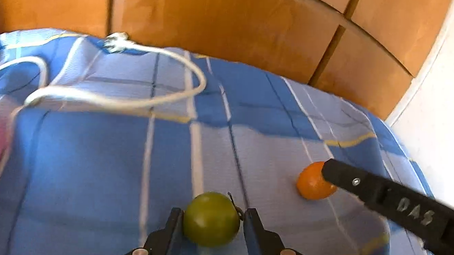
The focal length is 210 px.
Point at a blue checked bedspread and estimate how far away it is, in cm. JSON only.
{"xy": [78, 160], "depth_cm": 13.1}
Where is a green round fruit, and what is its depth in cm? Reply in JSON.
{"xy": [211, 218], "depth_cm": 10.2}
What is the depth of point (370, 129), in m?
0.283
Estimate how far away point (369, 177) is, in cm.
9.3
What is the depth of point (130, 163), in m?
0.145
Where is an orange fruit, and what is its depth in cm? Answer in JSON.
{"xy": [314, 182], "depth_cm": 15.9}
